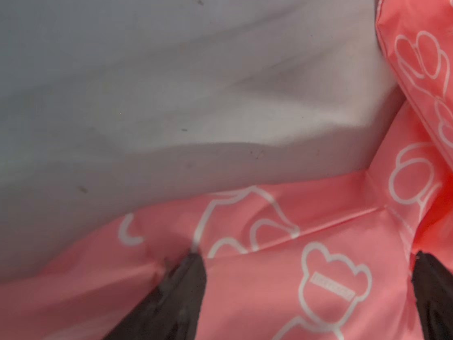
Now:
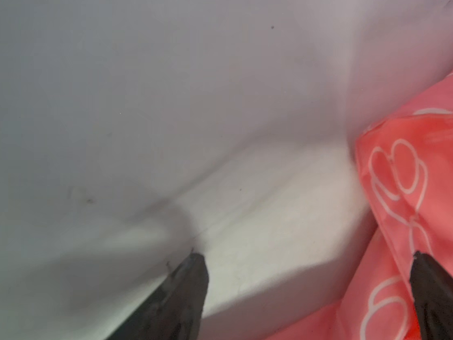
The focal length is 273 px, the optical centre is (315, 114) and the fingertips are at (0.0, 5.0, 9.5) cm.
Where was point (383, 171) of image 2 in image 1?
[408, 55]
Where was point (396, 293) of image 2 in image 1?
[423, 156]
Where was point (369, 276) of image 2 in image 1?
[397, 139]
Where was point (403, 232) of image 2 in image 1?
[430, 102]
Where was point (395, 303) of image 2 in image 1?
[421, 163]
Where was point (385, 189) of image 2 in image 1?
[411, 68]
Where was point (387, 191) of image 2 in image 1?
[413, 70]
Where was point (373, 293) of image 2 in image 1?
[400, 153]
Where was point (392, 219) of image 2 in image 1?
[419, 91]
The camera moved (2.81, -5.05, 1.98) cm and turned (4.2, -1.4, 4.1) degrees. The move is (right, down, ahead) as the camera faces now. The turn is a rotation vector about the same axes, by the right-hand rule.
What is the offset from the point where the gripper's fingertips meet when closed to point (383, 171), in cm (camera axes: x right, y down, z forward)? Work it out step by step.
Same point in image 1: (408, 55)
Lens distortion: small
With the camera's turn undone = (408, 55) rotated by (-4.2, 1.4, -4.1) degrees = (410, 69)
Disparity in y = 69 - 171 = -102 px
Pixels from centre = 69 - 114 = -45 px
Depth = (focal length * move down - pixels from centre * move ahead) / disparity = (273 * (-5.05) - (-45) * 1.98) / (-102) = (-1378.65 - (-89.1)) / (-102) = -1289.55 / (-102) = 12.6 cm
Right of the camera = (x - centre x) * depth / focal length = (383 - 315) * 12.6 / 273 = 3.1 cm
Down from the camera = (y - centre y) * depth / focal length = (171 - 114) * 12.6 / 273 = 2.6 cm
Offset = (right, down, depth) - fingertips = (3.1, 2.6, 12.6) - (0.0, 5.0, 9.5) = (3.1, -2.4, 3.1) cm
If I closed now, would that point be between the fingertips? no
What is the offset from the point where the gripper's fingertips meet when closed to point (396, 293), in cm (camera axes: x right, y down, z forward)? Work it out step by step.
Same point in image 1: (423, 156)
Lens distortion: small
With the camera's turn undone = (423, 156) rotated by (-4.2, 1.4, -4.1) degrees = (436, 169)
Disparity in y = 169 - 293 = -124 px
Pixels from centre = 169 - 114 = 55 px
Depth = (focal length * move down - pixels from centre * move ahead) / disparity = (273 * (-5.05) - 55 * 1.98) / (-124) = (-1378.65 - 108.9) / (-124) = -1487.55 / (-124) = 12.0 cm
Right of the camera: about 3.6 cm
Down from the camera: about 7.4 cm
Offset = (right, down, depth) - fingertips = (3.6, 7.4, 12.0) - (0.0, 5.0, 9.5) = (3.6, 2.4, 2.5) cm
If I closed now, would that point be between the fingertips? no
